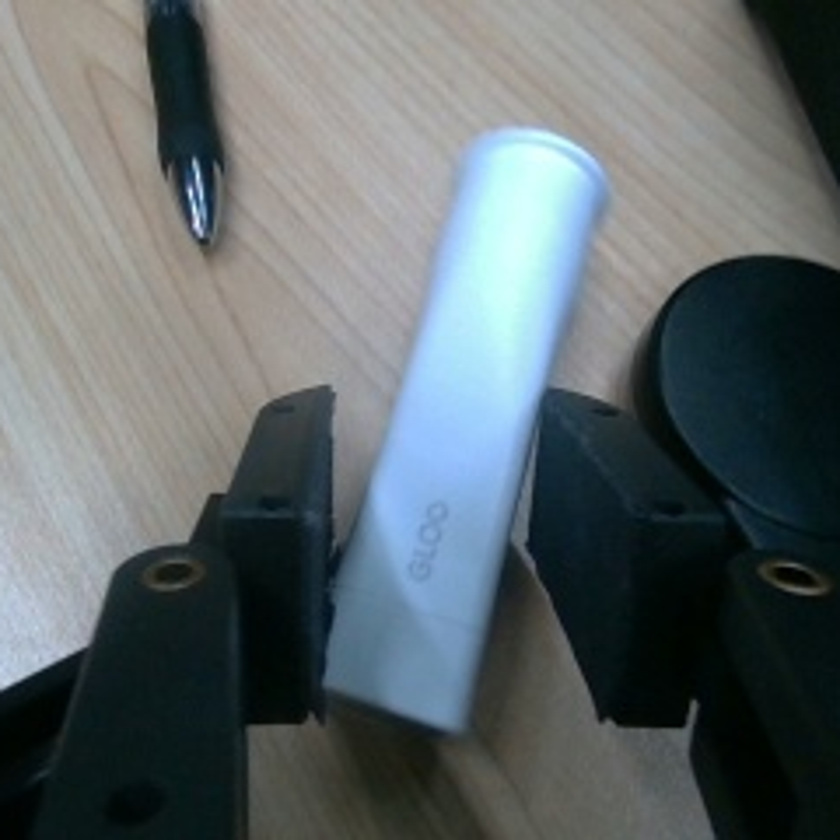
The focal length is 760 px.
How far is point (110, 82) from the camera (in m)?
0.156
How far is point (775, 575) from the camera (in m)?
0.068
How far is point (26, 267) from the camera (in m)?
0.133
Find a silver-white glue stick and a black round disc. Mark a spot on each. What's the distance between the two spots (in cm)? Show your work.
Silver-white glue stick: at (484, 400), depth ~ 9.5 cm
Black round disc: at (796, 393), depth ~ 11.2 cm
Offset in the image plane ~ 4.9 cm
Depth offset = 11.2 - 9.5 = 1.7 cm
Total distance = sqrt(offset in the image plane**2 + depth offset**2) = sqrt(4.9**2 + 1.7**2) = 5.2 cm
